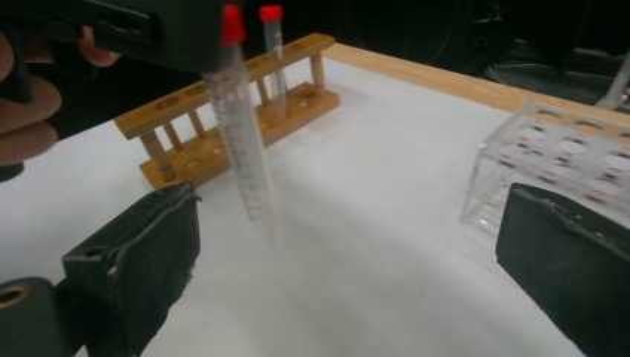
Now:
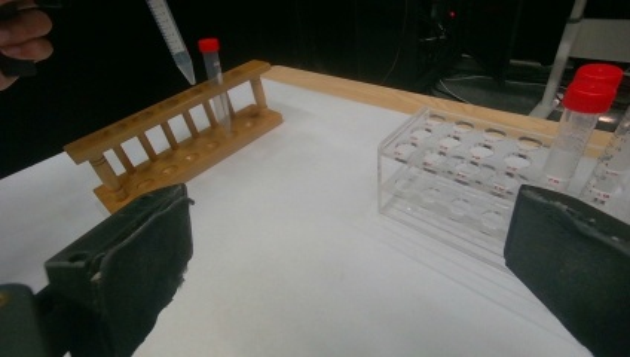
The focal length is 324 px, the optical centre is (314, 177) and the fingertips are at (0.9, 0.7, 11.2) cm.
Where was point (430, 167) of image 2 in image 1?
[548, 176]
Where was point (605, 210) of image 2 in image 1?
out of view
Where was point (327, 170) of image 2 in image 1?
[395, 163]
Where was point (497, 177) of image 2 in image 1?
out of view
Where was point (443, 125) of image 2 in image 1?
[558, 124]
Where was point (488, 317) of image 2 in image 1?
out of view
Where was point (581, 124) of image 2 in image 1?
out of view
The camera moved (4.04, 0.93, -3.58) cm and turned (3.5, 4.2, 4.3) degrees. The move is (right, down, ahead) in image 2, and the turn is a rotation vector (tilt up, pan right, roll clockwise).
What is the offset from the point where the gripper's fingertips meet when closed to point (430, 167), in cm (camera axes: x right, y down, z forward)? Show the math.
Same point in image 1: (548, 176)
Lens distortion: small
Without the rotation = (548, 176) rotated by (-3.5, -4.2, -4.3) degrees = (514, 180)
Shift in x = 514 - 430 = 84 px
Pixels from centre = 514 - 314 = 200 px
Depth = (focal length * move right - pixels from centre * move ahead) / shift = (324 * 4.04 - 200 * (-3.58)) / 84 = (1308.96 - (-716)) / 84 = 2024.96 / 84 = 24.1 cm
Right of the camera = (x - centre x) * depth / focal length = (430 - 314) * 24.1 / 324 = 8.6 cm
Down from the camera = (y - centre y) * depth / focal length = (167 - 177) * 24.1 / 324 = -0.7 cm
Offset = (right, down, depth) - fingertips = (8.6, -0.7, 24.1) - (0.9, 0.7, 11.2) = (7.7, -1.4, 12.9) cm
Between the fingers? no
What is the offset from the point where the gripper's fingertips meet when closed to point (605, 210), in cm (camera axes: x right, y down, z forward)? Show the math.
Same point in image 1: out of view, so can't triangulate
Depth by eye: about 18.0 cm
Right of the camera = (x - centre x) * depth / focal length = (605 - 314) * 18.0 / 324 = 16.2 cm
Down from the camera = (y - centre y) * depth / focal length = (210 - 177) * 18.0 / 324 = 1.8 cm
Offset = (right, down, depth) - fingertips = (16.2, 1.8, 18.0) - (0.9, 0.7, 11.2) = (15.3, 1.1, 6.8) cm
Between the fingers? no
